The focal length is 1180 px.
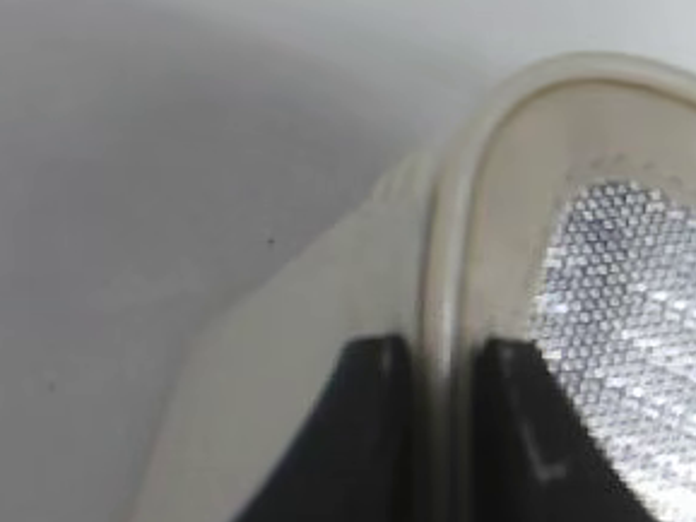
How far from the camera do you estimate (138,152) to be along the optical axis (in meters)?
0.253

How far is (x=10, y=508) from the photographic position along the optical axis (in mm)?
237

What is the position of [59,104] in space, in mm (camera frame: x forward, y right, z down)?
(250, -60, -33)

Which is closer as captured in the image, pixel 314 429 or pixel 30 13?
pixel 314 429

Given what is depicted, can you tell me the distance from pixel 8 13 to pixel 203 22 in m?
0.041

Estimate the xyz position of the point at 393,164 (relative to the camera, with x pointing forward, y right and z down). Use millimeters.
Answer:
(267, 10, -22)

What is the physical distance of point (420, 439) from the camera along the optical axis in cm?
10.9

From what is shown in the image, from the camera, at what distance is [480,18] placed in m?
0.279

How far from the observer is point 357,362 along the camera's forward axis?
113mm

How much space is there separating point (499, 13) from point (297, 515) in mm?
211

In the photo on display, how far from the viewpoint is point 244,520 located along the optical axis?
0.088 metres

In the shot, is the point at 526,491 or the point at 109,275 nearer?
the point at 526,491

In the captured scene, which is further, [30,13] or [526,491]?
[30,13]

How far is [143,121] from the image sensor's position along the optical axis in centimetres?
25.4

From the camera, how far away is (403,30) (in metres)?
0.273

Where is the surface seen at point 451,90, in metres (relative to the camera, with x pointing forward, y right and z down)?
(0.274, 0.024, -0.040)

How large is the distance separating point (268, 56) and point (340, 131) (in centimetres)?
2.3

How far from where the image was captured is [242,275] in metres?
0.255

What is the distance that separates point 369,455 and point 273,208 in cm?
16.6

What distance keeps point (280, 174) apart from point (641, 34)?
0.101 meters

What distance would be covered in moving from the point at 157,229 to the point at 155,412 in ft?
0.121
